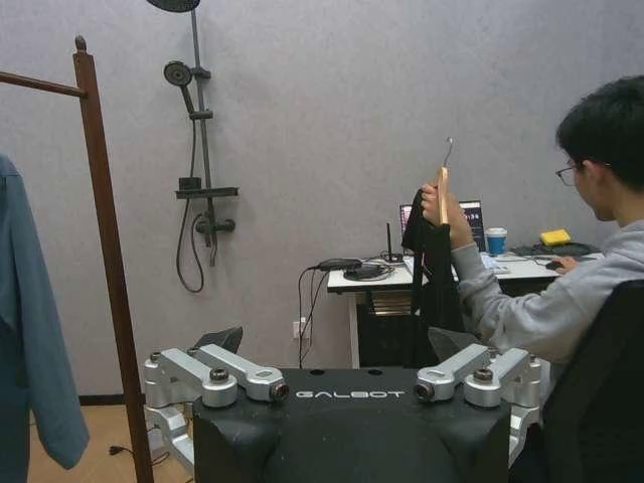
Q1. Depth of the surface at (379, 160) from the viewer? Round it.
A1. Close to 1.9 metres.

Q2. Depth of the surface at (15, 107) from the viewer? Round it.
A2. Close to 2.0 metres.

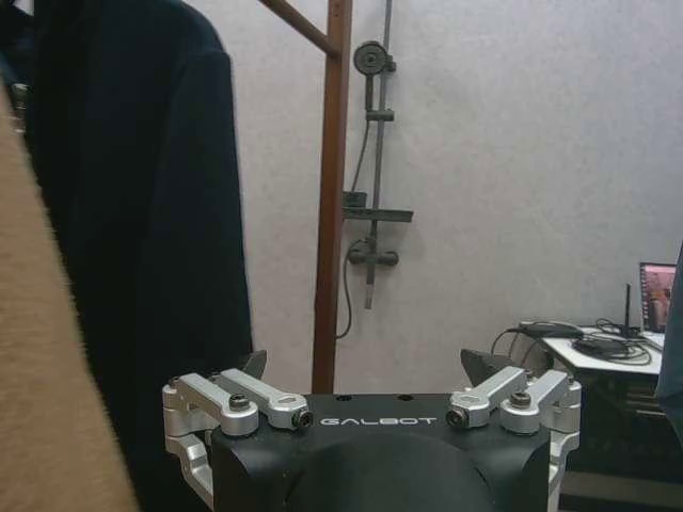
Q3. Depth of the surface at (583, 116) from the viewer? Round it.
A3. Close to 1.5 metres.

Q4. Depth of the surface at (661, 268) from the viewer? Round it.
A4. Close to 1.4 metres.

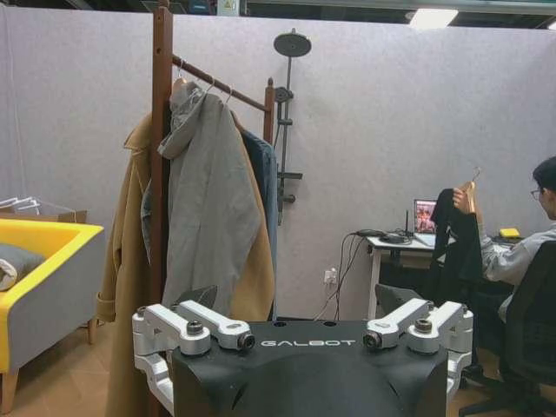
Q5. Depth of the surface at (303, 43) from the viewer? Round it.
A5. Close to 2.0 metres.

Q6. Depth of the surface at (51, 393) from the viewer? Round it.
A6. Close to 1.7 metres.

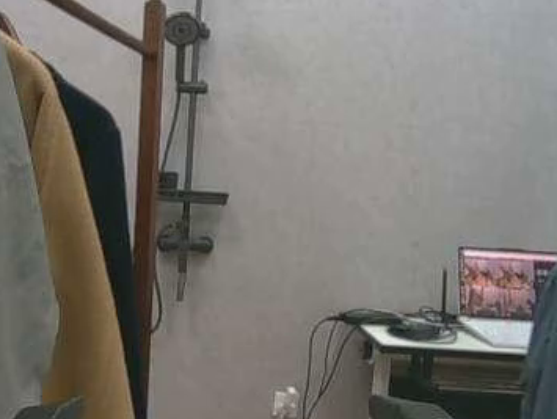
Q7. Depth of the surface at (545, 355) from the viewer? Round it.
A7. Close to 1.4 metres.

Q8. Depth of the surface at (538, 333) from the viewer? Round it.
A8. Close to 1.4 metres.

